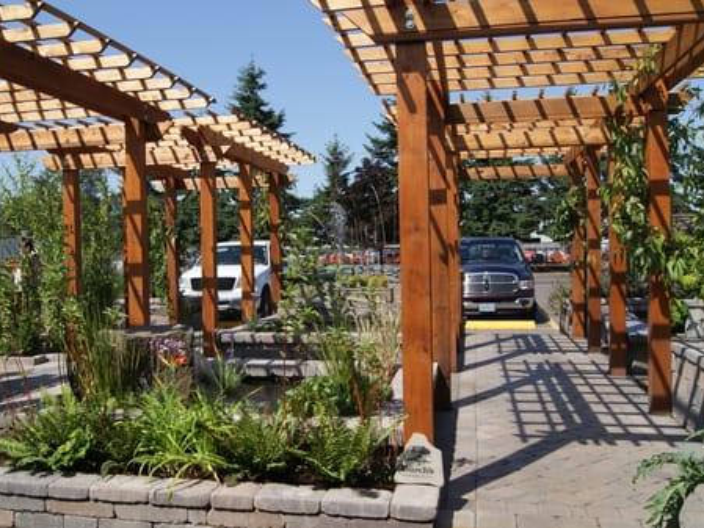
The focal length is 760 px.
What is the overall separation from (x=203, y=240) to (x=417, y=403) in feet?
21.0

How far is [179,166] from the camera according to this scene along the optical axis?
41.3 feet

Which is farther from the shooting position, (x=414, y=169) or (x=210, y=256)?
(x=210, y=256)

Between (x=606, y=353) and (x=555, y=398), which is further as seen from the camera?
(x=606, y=353)

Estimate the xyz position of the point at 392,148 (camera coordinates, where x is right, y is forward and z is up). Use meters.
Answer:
(2.01, 38.16, 5.78)

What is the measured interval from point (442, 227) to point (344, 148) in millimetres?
32284

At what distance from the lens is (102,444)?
4.40 m

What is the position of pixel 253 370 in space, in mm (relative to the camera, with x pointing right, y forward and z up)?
(-1020, 7808, -1100)

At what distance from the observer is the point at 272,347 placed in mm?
9884

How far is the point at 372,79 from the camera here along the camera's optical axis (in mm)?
7303

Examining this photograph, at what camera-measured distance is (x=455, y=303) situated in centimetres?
1018

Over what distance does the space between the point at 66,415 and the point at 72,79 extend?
10.9 ft

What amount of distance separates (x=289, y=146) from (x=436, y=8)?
315 inches

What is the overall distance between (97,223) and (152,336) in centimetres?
710

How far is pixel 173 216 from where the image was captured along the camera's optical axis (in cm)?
1341

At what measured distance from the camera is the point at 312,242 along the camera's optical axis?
758 centimetres

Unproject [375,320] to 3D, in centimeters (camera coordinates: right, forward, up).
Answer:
(19, 621, -46)

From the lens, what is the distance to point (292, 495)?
3.83 metres

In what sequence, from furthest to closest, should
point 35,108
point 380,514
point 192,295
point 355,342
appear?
point 192,295
point 35,108
point 355,342
point 380,514

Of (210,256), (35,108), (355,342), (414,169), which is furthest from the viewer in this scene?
(210,256)

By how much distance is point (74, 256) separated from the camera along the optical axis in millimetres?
10148

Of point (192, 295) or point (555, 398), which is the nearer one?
point (555, 398)

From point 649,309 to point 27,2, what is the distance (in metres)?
5.44
